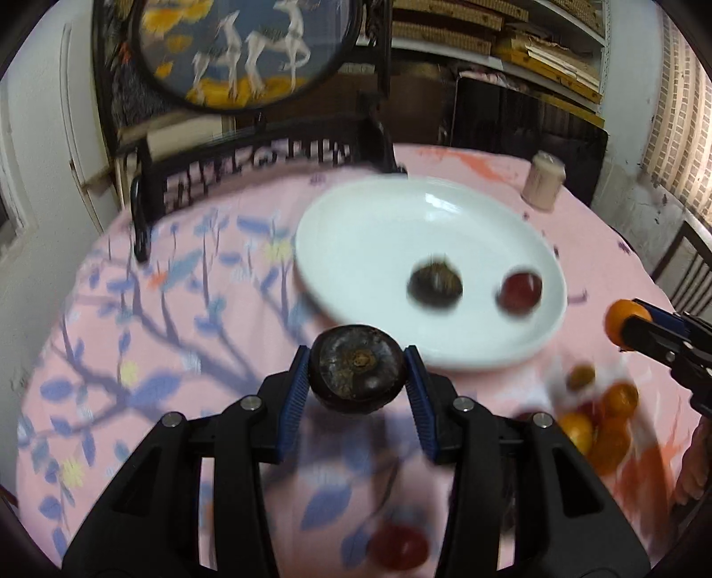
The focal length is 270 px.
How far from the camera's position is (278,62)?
25.2 centimetres

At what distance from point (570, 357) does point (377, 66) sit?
1.464ft

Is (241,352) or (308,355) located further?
(241,352)

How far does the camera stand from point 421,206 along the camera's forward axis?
313 mm

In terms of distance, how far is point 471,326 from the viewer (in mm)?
199

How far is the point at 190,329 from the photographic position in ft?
0.631

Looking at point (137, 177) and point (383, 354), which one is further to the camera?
point (137, 177)

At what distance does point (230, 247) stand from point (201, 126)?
942 mm

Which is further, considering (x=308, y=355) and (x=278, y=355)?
(x=278, y=355)

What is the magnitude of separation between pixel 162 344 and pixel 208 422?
157 mm

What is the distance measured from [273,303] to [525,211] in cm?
38.0

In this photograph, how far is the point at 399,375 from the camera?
0.102 m

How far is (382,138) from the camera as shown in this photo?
369mm

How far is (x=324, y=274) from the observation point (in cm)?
21.9

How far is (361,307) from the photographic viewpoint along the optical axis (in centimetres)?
20.6

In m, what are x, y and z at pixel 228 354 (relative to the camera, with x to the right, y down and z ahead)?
(-0.093, 0.053, 0.179)

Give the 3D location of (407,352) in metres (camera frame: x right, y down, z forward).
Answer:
(0.022, 0.030, 0.112)

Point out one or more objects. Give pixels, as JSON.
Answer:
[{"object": "dark water chestnut", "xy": [358, 375]}]
